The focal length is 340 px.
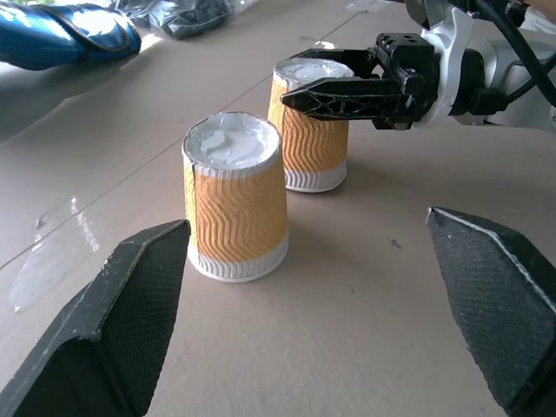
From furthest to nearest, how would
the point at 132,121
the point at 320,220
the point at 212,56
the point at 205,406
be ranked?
1. the point at 212,56
2. the point at 132,121
3. the point at 320,220
4. the point at 205,406

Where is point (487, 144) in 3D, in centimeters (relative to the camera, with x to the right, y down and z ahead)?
(21.0, -6.3, 34.5)

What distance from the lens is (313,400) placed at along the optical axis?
180 millimetres

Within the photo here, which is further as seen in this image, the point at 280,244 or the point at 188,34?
the point at 188,34

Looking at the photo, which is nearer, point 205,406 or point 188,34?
point 205,406

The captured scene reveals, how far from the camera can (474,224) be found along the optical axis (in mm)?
80

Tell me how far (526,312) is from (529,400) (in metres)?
0.017

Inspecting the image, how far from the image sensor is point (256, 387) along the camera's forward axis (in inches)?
7.27

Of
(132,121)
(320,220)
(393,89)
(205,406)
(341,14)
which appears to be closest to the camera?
(205,406)

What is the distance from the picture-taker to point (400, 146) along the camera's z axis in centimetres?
33.8

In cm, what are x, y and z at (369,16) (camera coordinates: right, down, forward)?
(15.7, -33.7, 60.3)

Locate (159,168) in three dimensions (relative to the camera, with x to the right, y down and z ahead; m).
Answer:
(-0.109, -0.034, 0.304)

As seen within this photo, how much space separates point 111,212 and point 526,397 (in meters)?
0.273

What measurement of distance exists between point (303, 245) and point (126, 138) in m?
0.210

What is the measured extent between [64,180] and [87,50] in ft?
0.710

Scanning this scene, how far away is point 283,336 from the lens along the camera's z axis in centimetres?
20.4

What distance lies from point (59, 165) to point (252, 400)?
0.865ft

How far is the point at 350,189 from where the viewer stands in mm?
290

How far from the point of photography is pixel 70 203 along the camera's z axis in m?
0.274

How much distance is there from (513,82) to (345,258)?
16.4cm

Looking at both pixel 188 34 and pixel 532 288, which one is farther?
pixel 188 34

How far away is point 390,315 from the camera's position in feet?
0.704

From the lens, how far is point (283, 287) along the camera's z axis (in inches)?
8.94
